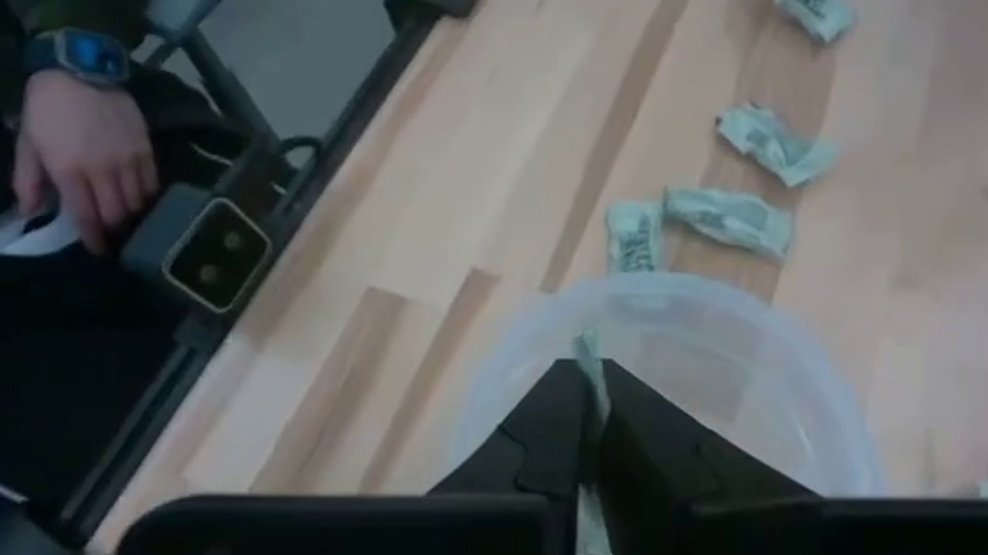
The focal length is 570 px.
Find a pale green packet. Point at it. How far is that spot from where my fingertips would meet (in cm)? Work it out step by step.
Where the fingertips would meet: pixel (584, 380), depth: about 10.9 cm
Pale green packet: pixel (799, 158), depth: about 27.9 cm
Forward = object depth - fingertip depth = 27.9 - 10.9 = 17.0 cm
Right of the fingertips: about 12.2 cm
Down from the fingertips: about -8.0 cm
Distance = sqrt(forward^2 + right^2 + down^2) = sqrt(17.0^2 + 12.2^2 + (-8.0)^2) = 22.4 cm
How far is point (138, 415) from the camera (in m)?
0.26
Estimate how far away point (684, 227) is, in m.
0.27
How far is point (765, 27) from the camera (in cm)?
32.9
